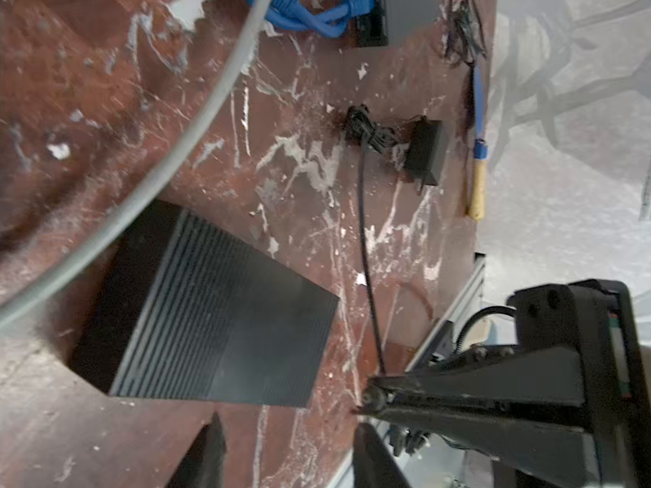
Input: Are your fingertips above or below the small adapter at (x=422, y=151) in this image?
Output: below
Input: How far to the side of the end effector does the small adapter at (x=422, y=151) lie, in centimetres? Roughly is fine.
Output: right by 13 cm
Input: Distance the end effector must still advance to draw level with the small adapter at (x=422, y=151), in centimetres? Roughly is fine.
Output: 30 cm
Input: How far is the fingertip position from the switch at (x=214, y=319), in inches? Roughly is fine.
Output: 3 in
